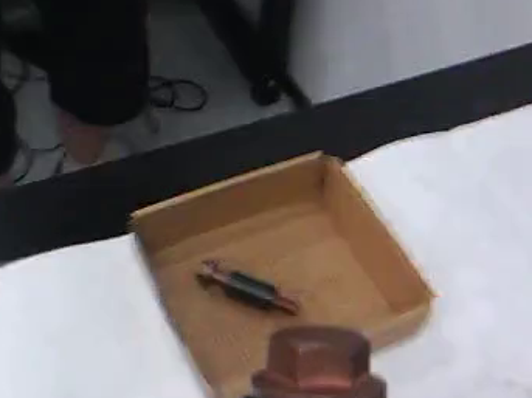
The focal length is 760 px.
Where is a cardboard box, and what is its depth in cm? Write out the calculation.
Pixel: (400, 277)
Edge pixels: (167, 319), (387, 225)
Span in pixels = √((387 − 167)² + (319 − 225)²) = 239 px
Actual span ≈ 16.8 cm
Depth = focal length × actual span / span in pixels = 760 × 16.8 / 239 = 53.4 cm
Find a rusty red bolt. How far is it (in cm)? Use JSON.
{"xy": [310, 360], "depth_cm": 10.6}
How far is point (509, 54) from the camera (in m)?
0.735
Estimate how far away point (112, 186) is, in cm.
59.4
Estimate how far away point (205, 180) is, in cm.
60.6
